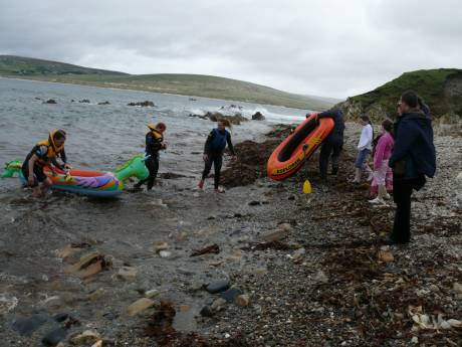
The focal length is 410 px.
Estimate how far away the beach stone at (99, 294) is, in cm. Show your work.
Endpoints: (88, 299), (106, 289)
Actual span: about 29.7 cm
Span in pixels = sqrt((106 - 88)^2 + (299 - 289)^2) = 21 px
Depth = focal length * actual span / span in pixels = 410 * 29.7 / 21 = 579.9 cm
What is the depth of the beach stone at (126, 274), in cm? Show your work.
Endpoints: (116, 273), (137, 273)
Actual span: about 32.9 cm
Span in pixels = 137 - 116 = 21 px
Depth = focal length * actual span / span in pixels = 410 * 32.9 / 21 = 642.3 cm
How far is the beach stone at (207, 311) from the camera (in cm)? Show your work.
Endpoints: (199, 312), (215, 312)
Actual span: about 19.9 cm
Span in pixels = 215 - 199 = 16 px
Depth = focal length * actual span / span in pixels = 410 * 19.9 / 16 = 509.9 cm
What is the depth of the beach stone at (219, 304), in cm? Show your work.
Endpoints: (222, 298), (215, 310)
Actual span: about 19.4 cm
Span in pixels = sqrt((222 - 215)^2 + (310 - 298)^2) = 14 px
Depth = focal length * actual span / span in pixels = 410 * 19.4 / 14 = 568.1 cm
